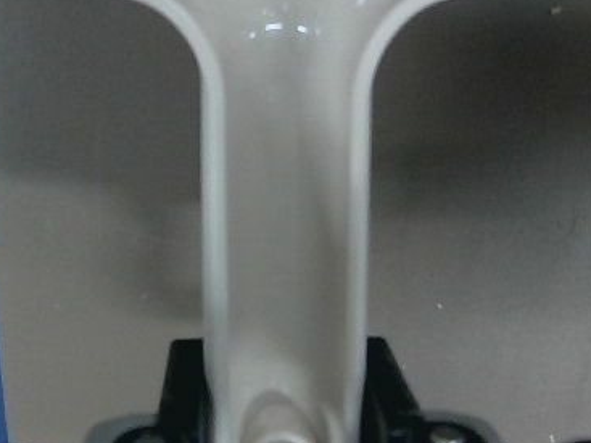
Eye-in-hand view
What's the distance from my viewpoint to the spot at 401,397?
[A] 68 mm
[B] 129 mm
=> [B] 129 mm
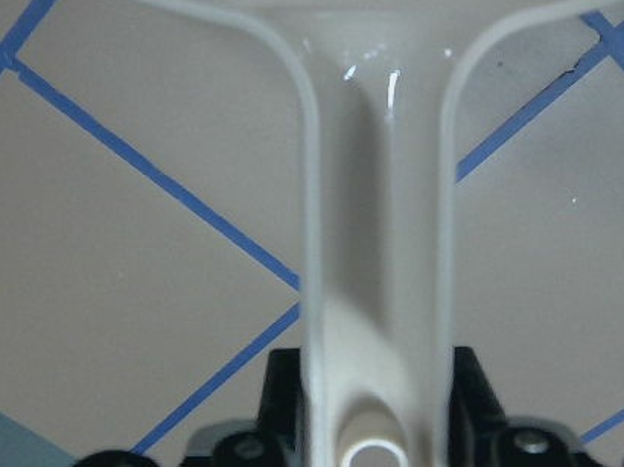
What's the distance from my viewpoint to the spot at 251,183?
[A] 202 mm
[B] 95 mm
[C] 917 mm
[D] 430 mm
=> [D] 430 mm
